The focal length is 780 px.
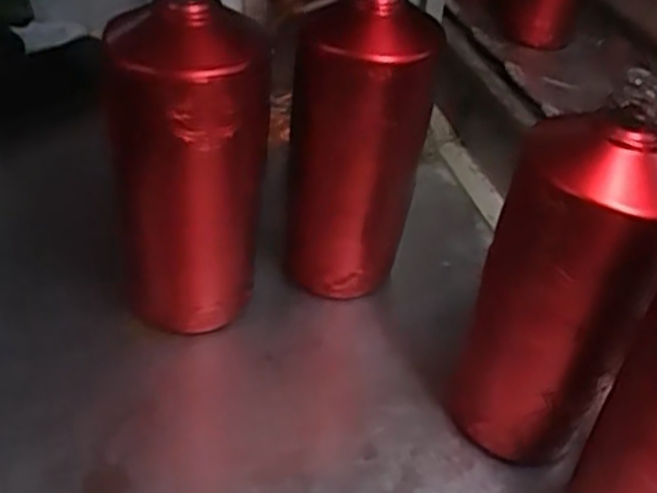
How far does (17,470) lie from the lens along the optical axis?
40.4 cm

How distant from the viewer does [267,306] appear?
526mm

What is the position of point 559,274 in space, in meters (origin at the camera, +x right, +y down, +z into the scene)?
(0.113, 0.014, 0.376)

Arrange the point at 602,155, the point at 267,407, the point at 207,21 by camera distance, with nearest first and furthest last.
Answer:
the point at 602,155 < the point at 207,21 < the point at 267,407

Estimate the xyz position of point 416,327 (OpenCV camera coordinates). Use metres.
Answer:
(0.059, 0.055, 0.522)

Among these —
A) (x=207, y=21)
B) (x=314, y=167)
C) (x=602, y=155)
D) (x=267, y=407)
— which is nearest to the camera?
(x=602, y=155)

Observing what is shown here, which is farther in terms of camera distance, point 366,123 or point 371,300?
point 371,300

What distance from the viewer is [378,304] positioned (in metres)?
0.54

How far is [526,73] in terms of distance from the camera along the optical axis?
30.58 inches

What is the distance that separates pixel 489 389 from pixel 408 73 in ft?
0.59

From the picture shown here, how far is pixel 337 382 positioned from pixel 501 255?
0.14 meters

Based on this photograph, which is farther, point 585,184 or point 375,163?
point 375,163

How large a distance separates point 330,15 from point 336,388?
220 millimetres

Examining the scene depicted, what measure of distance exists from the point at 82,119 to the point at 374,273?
297 millimetres

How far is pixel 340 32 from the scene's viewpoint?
44.4 cm

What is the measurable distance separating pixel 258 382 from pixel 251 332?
0.04 metres

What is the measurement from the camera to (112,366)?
478 millimetres

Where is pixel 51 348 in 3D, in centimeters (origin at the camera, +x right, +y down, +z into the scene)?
(-17.0, 6.2, 48.5)

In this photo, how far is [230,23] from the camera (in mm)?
440

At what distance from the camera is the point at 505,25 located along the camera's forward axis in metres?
0.86

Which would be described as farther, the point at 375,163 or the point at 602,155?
the point at 375,163

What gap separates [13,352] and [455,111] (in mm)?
488

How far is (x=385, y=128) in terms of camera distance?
1.477 ft
